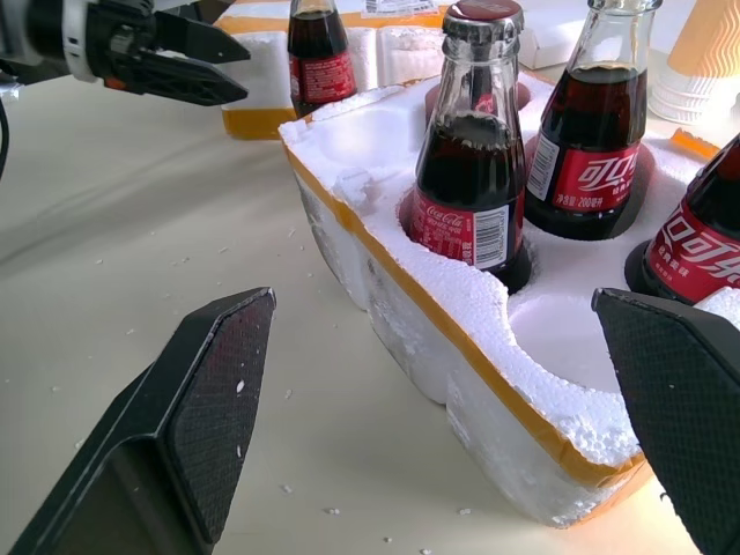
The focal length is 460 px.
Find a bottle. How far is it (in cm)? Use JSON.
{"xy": [582, 172], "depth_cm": 21.9}
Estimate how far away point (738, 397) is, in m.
0.061
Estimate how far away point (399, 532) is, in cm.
21.1
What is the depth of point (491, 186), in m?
0.192
